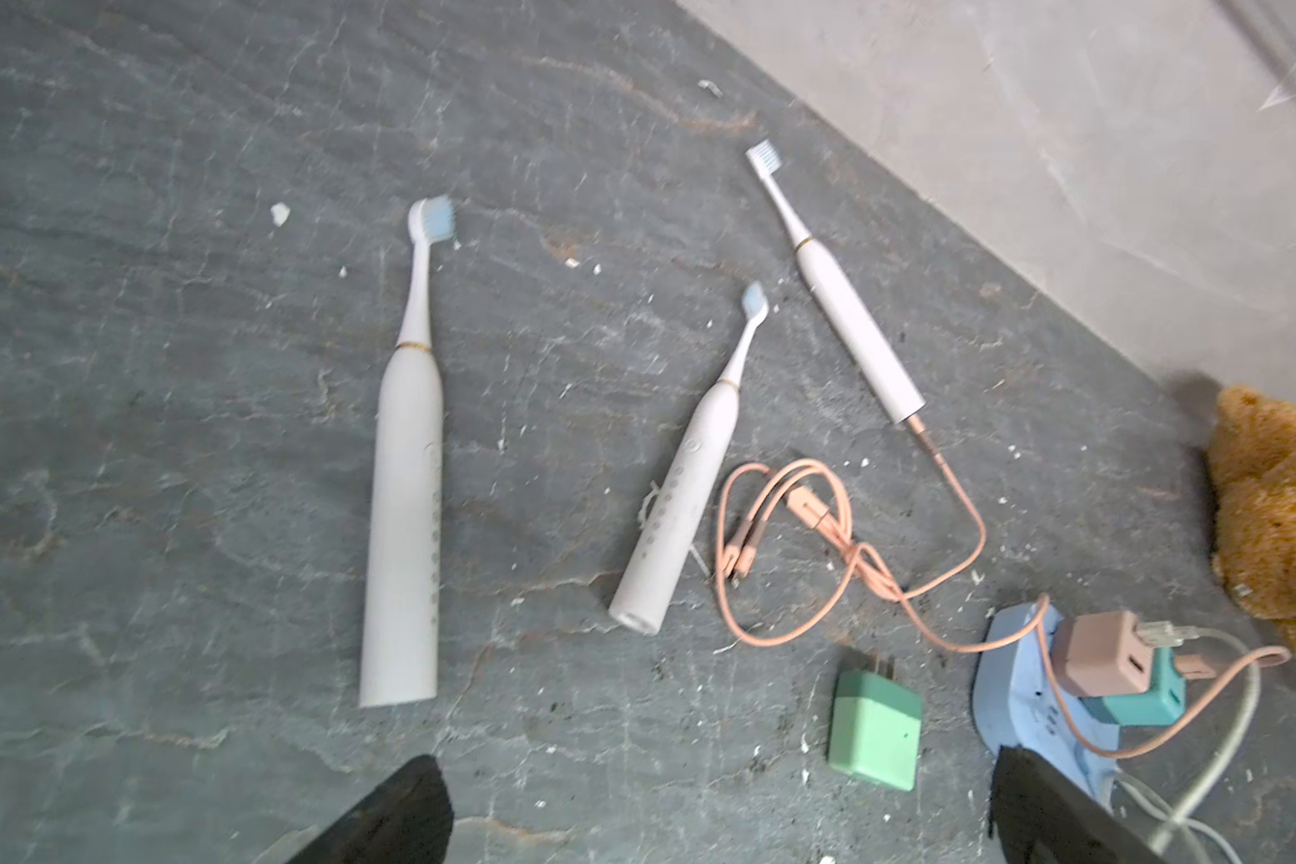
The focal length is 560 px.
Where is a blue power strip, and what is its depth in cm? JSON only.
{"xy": [1012, 697], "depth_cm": 32.8}
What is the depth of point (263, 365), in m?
0.229
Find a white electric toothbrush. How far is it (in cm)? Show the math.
Pixel: (862, 336)
Endpoints: (751, 149), (910, 416)
Apparent size = sqrt((910 - 751)**2 + (416 - 149)**2) = 311 px
True size ~ 21.0 cm
Distance = focal length * true size / apparent size = 560 * 21.0 / 311 = 37.8 cm
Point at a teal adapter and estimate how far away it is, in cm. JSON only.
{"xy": [1152, 707], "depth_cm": 32.0}
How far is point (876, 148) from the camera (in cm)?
51.2
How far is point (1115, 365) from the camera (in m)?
0.612
